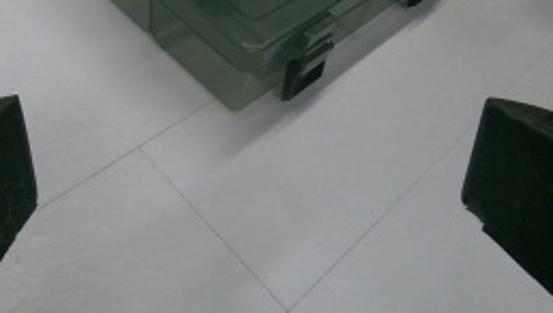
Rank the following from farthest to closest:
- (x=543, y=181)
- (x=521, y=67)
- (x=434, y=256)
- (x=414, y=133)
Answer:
(x=521, y=67) → (x=414, y=133) → (x=434, y=256) → (x=543, y=181)

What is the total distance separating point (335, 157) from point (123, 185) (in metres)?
0.10

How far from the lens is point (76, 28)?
0.23m

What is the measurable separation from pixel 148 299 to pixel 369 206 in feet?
0.34

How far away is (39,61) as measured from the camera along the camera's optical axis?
211 mm

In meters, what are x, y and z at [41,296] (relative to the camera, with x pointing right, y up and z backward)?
(-0.084, -0.050, -0.157)

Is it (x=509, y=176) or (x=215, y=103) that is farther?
(x=215, y=103)

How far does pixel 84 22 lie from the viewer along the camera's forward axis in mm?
230

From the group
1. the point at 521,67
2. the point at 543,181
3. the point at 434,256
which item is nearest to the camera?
the point at 543,181

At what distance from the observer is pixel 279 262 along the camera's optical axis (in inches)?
7.37

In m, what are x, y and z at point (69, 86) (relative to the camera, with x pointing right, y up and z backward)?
(-0.097, 0.033, -0.207)

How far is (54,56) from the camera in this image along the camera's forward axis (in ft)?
0.70

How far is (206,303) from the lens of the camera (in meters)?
0.17

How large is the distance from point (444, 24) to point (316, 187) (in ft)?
0.49

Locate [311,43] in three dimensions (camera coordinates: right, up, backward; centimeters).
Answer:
(1.5, 4.9, -20.8)

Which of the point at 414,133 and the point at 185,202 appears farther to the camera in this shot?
the point at 414,133

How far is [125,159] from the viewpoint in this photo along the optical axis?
19.4cm

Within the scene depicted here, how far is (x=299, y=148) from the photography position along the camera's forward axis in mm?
219

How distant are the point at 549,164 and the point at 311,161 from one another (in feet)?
0.46

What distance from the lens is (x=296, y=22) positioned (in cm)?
19.9

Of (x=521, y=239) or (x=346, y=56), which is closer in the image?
(x=521, y=239)

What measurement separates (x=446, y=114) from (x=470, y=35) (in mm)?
71

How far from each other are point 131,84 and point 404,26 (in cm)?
16.4
